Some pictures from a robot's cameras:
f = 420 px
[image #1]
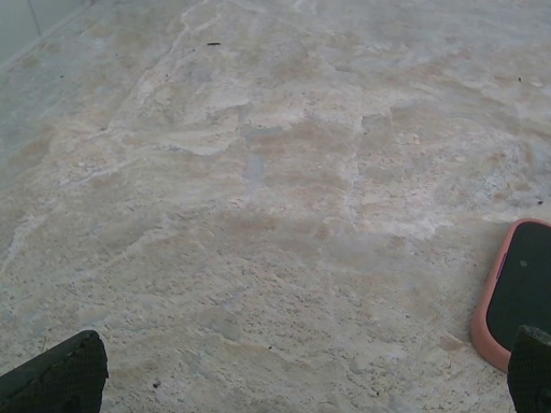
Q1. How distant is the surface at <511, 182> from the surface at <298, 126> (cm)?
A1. 11.9

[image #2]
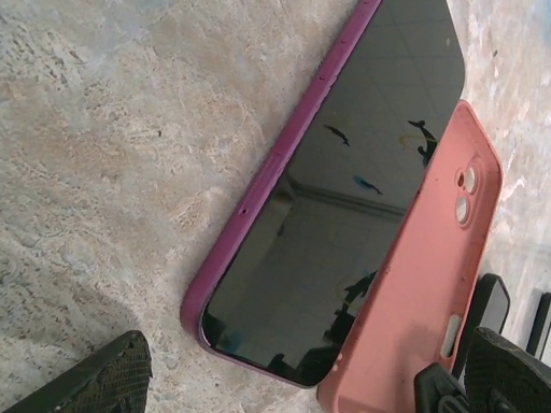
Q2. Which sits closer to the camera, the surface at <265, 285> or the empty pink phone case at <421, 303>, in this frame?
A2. surface at <265, 285>

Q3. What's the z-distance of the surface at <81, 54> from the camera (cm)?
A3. 7.8

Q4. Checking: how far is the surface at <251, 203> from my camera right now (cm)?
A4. 11.0

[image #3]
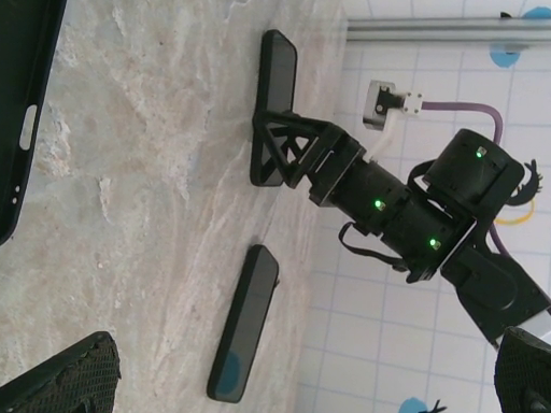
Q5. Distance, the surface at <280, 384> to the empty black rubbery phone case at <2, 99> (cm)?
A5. 51.5

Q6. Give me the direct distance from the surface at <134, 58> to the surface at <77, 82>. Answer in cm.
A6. 4.5

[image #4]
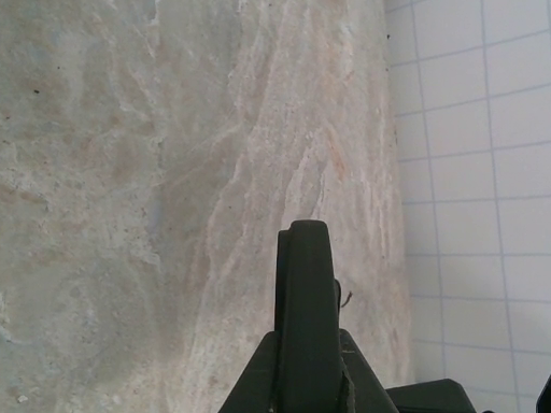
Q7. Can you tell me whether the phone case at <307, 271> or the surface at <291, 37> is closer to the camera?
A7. phone case at <307, 271>

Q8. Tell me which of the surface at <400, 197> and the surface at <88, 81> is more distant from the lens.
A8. surface at <400, 197>

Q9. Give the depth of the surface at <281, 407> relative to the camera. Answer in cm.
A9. 6.9

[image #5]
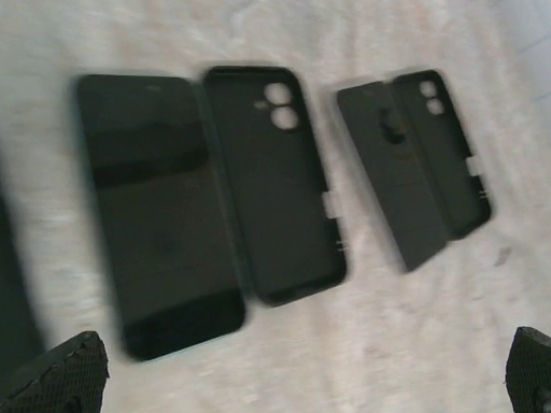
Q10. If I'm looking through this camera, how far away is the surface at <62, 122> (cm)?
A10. 21.7

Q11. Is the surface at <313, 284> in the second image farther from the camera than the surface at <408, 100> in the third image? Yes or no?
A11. no

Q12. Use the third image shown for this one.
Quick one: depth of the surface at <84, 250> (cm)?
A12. 22.3

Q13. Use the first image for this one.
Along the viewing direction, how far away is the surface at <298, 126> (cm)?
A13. 24.3

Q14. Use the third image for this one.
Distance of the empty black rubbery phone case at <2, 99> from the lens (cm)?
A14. 17.0

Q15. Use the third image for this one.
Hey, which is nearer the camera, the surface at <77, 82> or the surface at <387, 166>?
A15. surface at <77, 82>

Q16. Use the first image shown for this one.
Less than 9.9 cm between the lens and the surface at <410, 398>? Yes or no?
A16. no

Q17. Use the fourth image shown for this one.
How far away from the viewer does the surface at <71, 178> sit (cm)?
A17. 21.0

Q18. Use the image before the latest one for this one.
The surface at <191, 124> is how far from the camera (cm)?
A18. 27.5

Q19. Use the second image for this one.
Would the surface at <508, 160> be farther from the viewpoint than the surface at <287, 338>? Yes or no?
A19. yes

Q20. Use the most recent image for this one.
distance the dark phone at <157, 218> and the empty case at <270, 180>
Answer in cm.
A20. 7.8

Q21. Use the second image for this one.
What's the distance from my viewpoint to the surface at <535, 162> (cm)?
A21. 36.1

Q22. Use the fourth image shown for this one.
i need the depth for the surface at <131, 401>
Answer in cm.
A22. 22.7

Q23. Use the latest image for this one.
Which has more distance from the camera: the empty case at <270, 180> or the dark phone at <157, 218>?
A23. empty case

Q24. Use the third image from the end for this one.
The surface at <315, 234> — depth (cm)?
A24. 66.6

